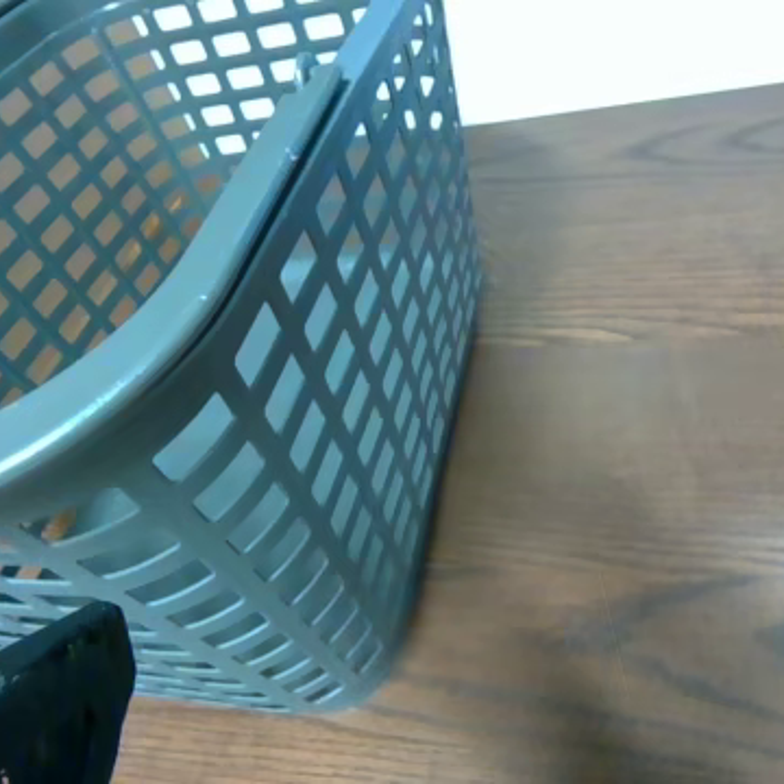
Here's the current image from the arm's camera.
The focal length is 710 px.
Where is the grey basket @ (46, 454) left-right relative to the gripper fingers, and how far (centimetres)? About 8.1 cm left, I think.
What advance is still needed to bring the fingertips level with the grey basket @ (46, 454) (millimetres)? About 47 mm.
